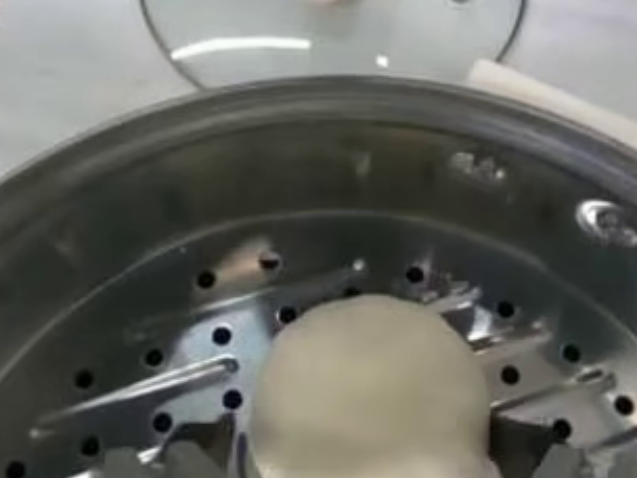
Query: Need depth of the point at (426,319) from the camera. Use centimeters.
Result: Looks like 23.7 cm.
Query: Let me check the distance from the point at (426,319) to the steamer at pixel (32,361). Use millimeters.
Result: approx 133 mm
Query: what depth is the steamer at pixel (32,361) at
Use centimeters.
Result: The depth is 23.0 cm.
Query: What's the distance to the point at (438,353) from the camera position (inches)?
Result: That's 9.1 in.
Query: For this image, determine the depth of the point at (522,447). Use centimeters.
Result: Roughly 20.0 cm from the viewpoint.
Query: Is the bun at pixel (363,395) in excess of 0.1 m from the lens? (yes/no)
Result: yes
